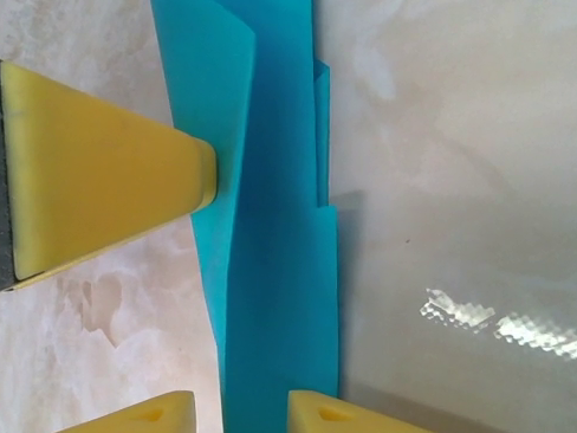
You're looking through the wrist camera. How would you move to aim straight at the folded teal paper near x=276, y=245? (Unit: metres) Roughly is fine. Answer in JSON. Positive means right and down.
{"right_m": 0.01, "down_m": -0.02}
Tell me how much farther the gripper must advance to line up with the folded teal paper near x=276, y=245. (Unit: metres) Roughly is fine. Answer in JSON.
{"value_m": 0.04}
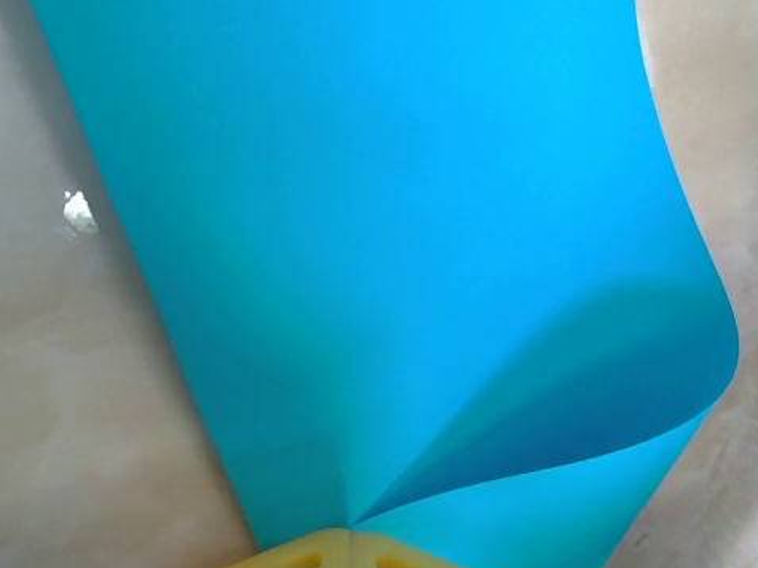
You're looking through the wrist camera. How would you move to aim straight at the sheet near x=388, y=232? (Unit: metres) Roughly is fine. Answer in JSON. Use signs: + is right and down.
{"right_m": 0.01, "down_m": -0.05}
Tell me how much farther the gripper must advance to line up with the sheet near x=388, y=232. (Unit: metres) Roughly is fine. Answer in JSON.
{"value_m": 0.02}
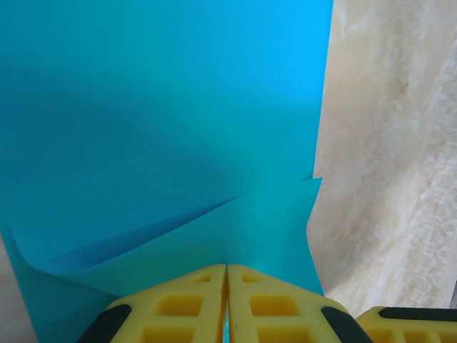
You're looking through the wrist camera. How would you move to aim straight at the teal-blue sheet near x=157, y=107? (Unit: metres) Roughly is fine. Answer in JSON. Positive means right and down.
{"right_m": -0.02, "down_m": -0.06}
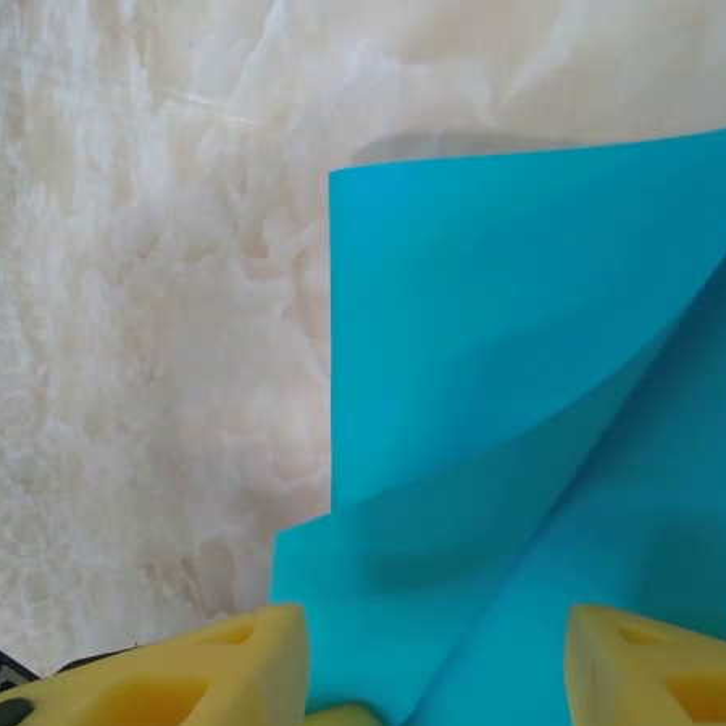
You're looking through the wrist camera. How would you move to aim straight at the curled paper near x=563, y=373? (Unit: metres) Roughly is fine. Answer in JSON. Count right and down as positive.
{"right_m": 0.02, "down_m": -0.03}
